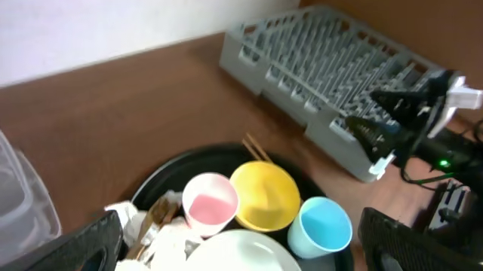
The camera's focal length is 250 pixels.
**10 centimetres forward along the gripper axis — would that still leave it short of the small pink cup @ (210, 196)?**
Yes

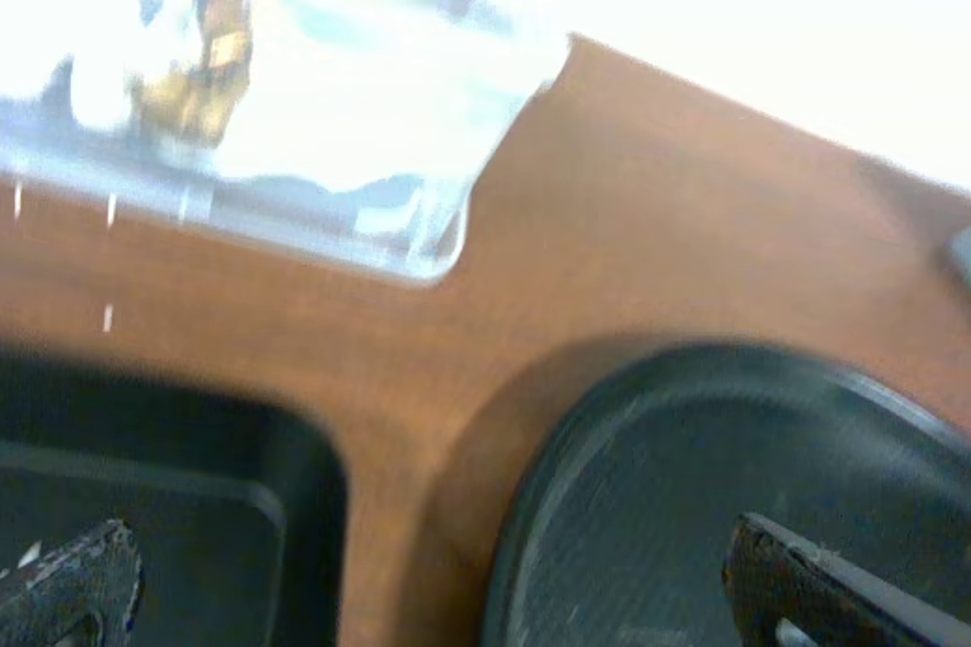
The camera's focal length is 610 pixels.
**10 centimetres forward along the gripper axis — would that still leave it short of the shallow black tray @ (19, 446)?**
No

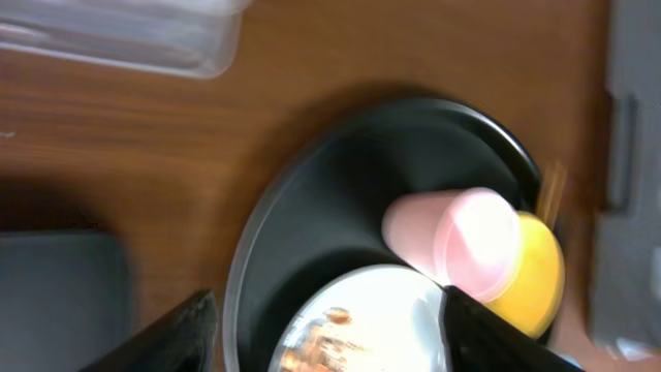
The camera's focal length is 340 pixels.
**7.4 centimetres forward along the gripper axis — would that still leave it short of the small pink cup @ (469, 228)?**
Yes

